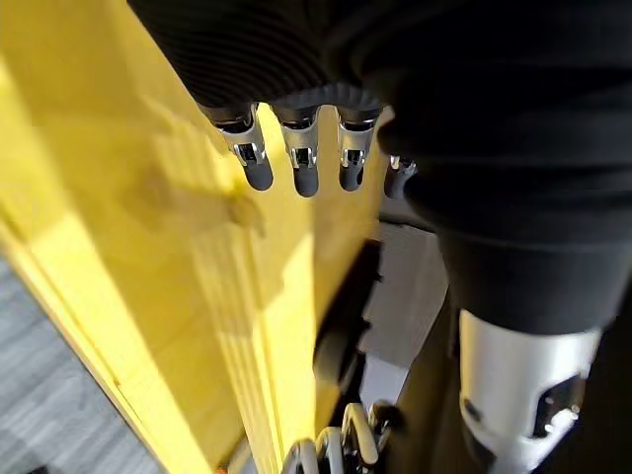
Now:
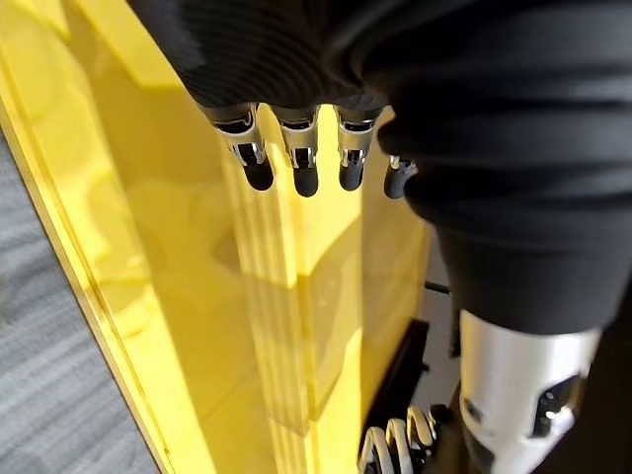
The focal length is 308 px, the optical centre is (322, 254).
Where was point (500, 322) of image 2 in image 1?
on the gripper
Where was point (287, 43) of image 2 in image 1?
on the gripper
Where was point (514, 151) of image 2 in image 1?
on the gripper
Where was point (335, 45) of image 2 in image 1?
on the gripper
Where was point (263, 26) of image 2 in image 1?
on the gripper
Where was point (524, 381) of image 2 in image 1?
on the gripper
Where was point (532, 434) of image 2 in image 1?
on the gripper
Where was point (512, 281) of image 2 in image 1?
on the gripper
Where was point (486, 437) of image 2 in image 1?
on the gripper
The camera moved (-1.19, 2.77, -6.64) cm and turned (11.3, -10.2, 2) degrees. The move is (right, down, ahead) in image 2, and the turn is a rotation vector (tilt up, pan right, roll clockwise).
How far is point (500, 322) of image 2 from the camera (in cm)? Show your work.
In image 1: it moves with the camera, so can't triangulate
Depth by eye ≈ 6.5 cm
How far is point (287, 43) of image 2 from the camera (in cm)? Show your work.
In image 1: it moves with the camera, so can't triangulate
Depth by eye ≈ 6.5 cm
